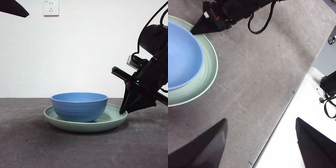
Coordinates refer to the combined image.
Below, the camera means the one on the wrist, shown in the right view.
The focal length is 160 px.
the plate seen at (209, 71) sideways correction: left: 0.109 metres
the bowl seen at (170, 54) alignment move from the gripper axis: left: 0.179 metres, then up: 0.017 metres
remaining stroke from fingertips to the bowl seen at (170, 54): 0.206 metres
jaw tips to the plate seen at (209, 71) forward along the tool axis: 0.209 metres
